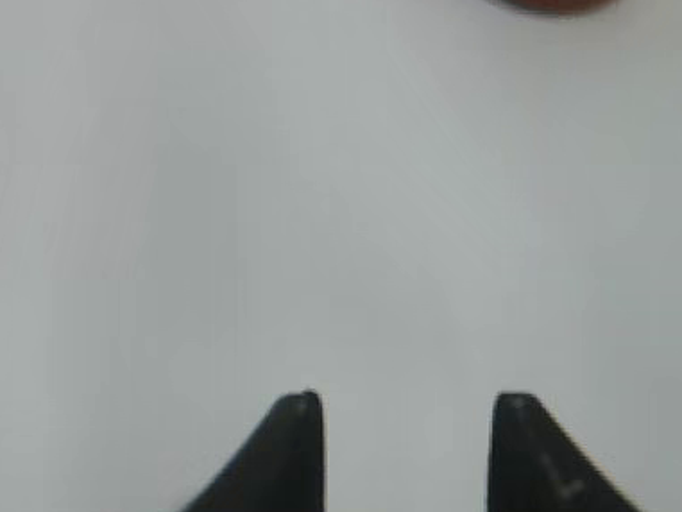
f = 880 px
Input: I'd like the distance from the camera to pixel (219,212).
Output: Its depth is about 368 millimeters.
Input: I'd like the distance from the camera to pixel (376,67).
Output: Its depth is about 416 millimeters.
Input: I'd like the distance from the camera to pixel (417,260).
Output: Its depth is about 349 millimeters.
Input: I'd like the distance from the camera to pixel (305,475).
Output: Its depth is about 98 millimeters.
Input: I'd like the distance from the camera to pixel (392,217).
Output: Its depth is about 362 millimeters.
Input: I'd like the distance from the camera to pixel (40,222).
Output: Its depth is about 369 millimeters.
